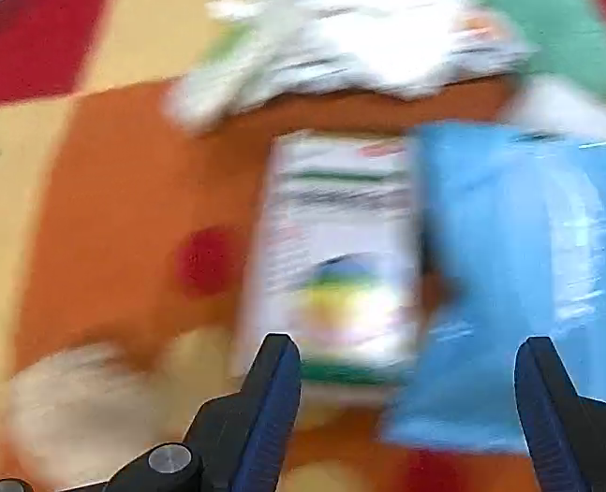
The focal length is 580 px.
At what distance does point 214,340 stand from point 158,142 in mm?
109

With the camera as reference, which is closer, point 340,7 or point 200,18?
point 340,7

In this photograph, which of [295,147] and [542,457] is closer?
[542,457]

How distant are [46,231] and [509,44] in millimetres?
227

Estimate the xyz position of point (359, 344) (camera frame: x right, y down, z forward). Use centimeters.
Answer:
(1.7, 3.1, 18.1)

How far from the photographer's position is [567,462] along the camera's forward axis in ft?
0.249

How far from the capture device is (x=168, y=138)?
0.895 ft

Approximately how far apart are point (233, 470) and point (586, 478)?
0.169 feet

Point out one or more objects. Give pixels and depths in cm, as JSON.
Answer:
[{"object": "green packet", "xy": [530, 5], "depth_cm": 24.6}, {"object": "white carton", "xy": [332, 258], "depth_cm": 19.9}, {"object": "blue packet", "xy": [521, 258], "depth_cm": 18.8}]

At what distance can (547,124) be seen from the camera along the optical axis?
0.695 feet

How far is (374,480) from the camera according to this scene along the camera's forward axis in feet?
0.598

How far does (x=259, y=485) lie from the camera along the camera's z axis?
8.7 centimetres

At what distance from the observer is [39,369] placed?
0.581 ft

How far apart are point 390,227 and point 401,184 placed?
0.020m

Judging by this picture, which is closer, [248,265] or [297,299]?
[297,299]

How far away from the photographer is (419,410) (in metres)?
0.187

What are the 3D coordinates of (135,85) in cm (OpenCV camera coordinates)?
(-9.3, -8.5, 29.6)

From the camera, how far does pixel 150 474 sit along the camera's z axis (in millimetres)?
78
